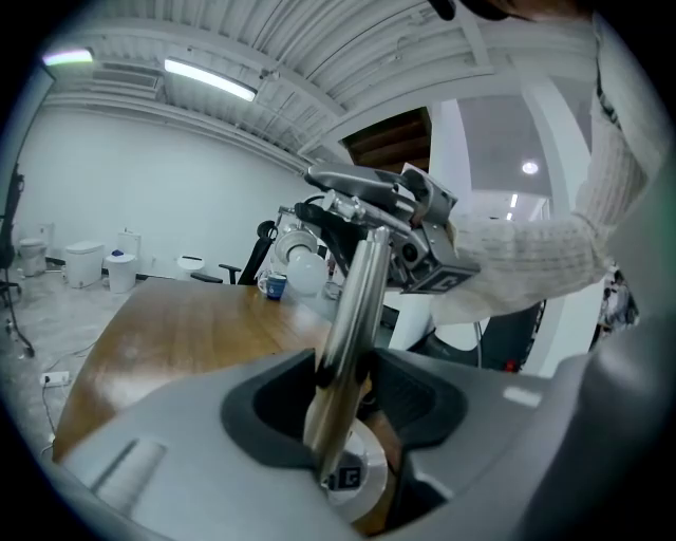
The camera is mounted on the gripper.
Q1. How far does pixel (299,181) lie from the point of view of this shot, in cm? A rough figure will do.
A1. 283

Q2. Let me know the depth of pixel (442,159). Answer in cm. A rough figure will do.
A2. 92

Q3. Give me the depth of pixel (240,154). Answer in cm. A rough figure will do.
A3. 200

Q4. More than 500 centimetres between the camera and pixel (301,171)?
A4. no

